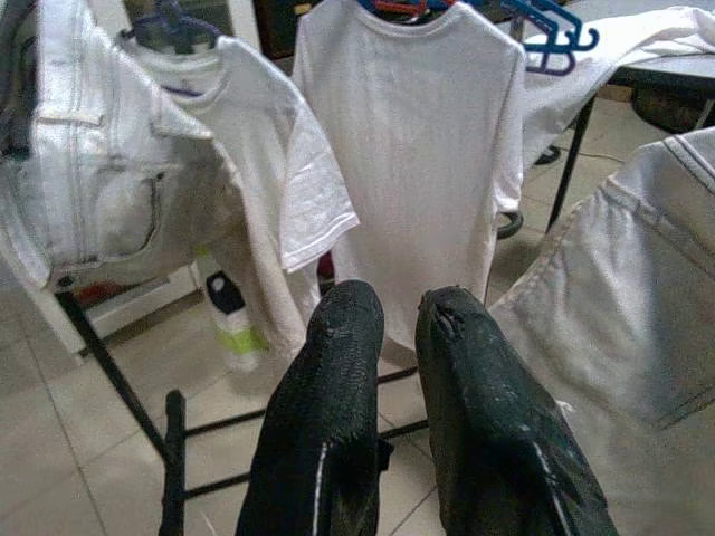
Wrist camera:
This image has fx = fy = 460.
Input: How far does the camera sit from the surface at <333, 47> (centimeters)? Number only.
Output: 63.5
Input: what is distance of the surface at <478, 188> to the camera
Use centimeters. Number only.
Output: 62.7
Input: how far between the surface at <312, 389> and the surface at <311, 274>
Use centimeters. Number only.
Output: 53.9
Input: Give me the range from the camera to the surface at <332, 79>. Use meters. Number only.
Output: 0.656
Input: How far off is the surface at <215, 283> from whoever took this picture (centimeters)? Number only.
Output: 78.0
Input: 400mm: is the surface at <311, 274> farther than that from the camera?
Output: Yes.
